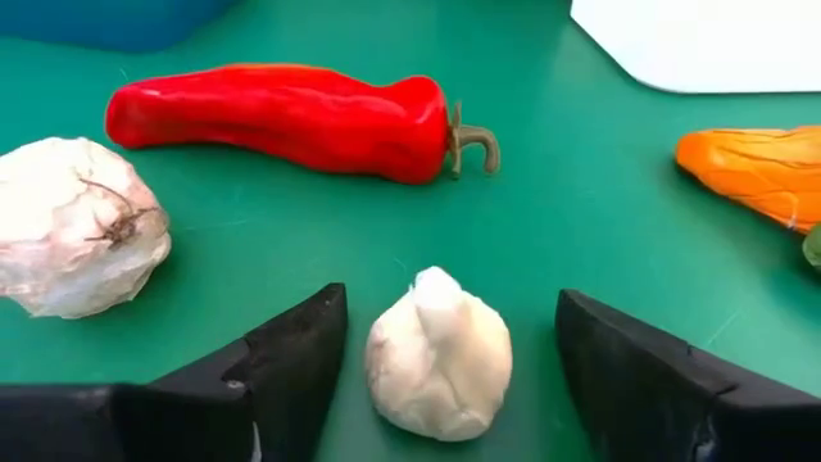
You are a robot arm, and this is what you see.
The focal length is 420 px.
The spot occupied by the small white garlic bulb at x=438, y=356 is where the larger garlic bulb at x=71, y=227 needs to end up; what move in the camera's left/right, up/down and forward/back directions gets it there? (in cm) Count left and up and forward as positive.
(-7.9, -2.4, -1.1)

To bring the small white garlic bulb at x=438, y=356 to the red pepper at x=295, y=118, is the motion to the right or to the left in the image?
left

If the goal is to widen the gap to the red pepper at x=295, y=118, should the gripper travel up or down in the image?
down

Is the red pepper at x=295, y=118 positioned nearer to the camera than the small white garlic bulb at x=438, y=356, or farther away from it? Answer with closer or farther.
farther

